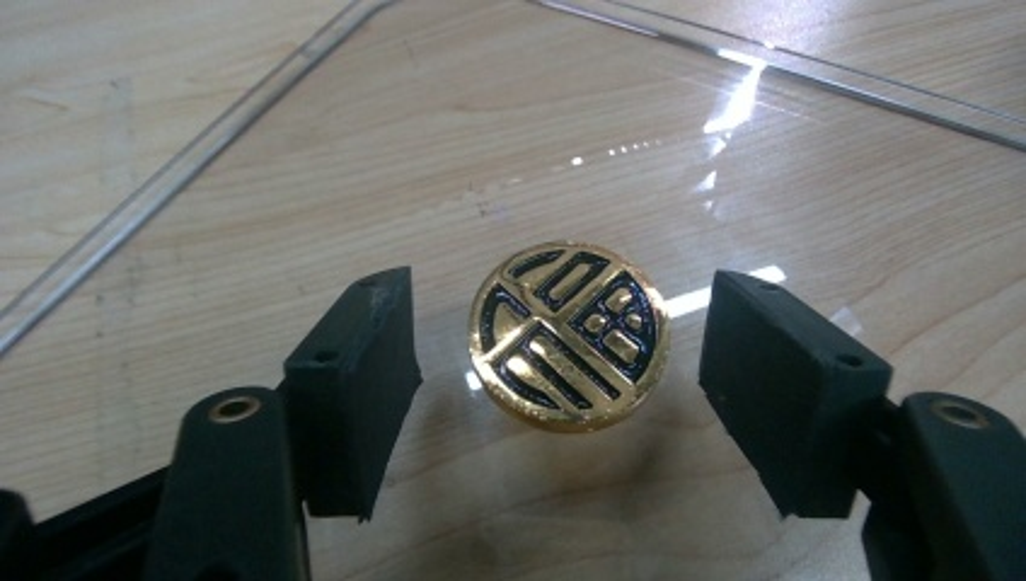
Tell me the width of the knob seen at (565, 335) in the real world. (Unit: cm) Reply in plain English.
To fit around the knob seen at (565, 335), the fingers should spread 3.2 centimeters.
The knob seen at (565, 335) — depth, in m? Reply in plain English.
The knob seen at (565, 335) has a depth from the camera of 0.086 meters.
